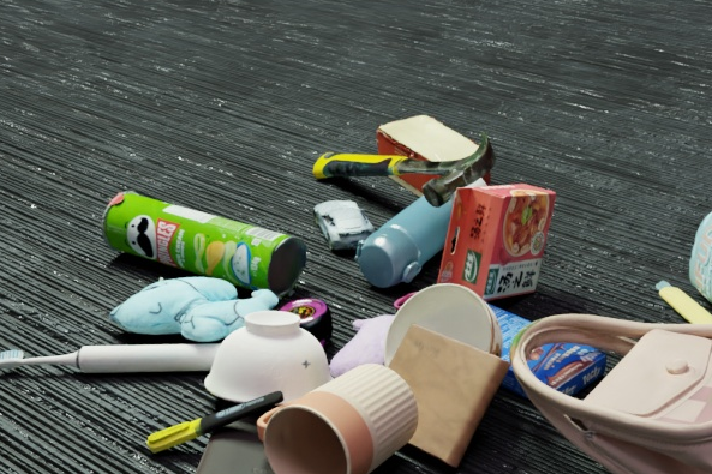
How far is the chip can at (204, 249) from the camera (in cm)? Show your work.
Edges: (103, 215), (303, 270)
Real span across the view ≈ 22.8 cm
Span in the image = √((303 − 103)² + (270 − 215)²) = 207 px
Focal length ≈ 1100 px
Depth = focal length × real span ÷ span in the image = 1100 × 22.8 ÷ 207 = 121.2 cm
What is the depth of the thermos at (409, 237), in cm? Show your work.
Edges: (361, 272), (452, 202)
Real span across the view ≈ 13.1 cm
Span in the image = √((452 − 361)² + (272 − 202)²) = 115 px
Depth = focal length × real span ÷ span in the image = 1100 × 13.1 ÷ 115 = 125.3 cm
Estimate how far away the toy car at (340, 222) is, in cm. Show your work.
Edges: (328, 200), (353, 251)
Real span across the view ≈ 6.7 cm
Span in the image = √((353 − 328)² + (251 − 200)²) = 57 px
Depth = focal length × real span ÷ span in the image = 1100 × 6.7 ÷ 57 = 129.3 cm
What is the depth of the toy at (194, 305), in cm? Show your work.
Edges: (110, 318), (278, 298)
Real span across the view ≈ 17.0 cm
Span in the image = √((278 − 110)² + (318 − 298)²) = 169 px
Depth = focal length × real span ÷ span in the image = 1100 × 17.0 ÷ 169 = 110.7 cm
